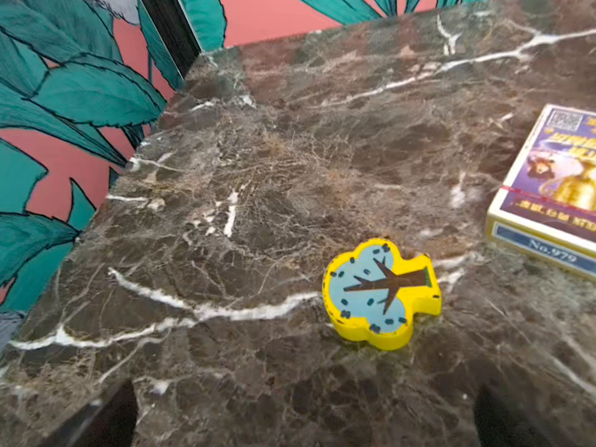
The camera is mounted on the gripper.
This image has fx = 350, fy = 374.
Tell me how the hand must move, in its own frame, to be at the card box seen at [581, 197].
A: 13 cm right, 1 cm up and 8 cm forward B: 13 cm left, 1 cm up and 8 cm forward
A
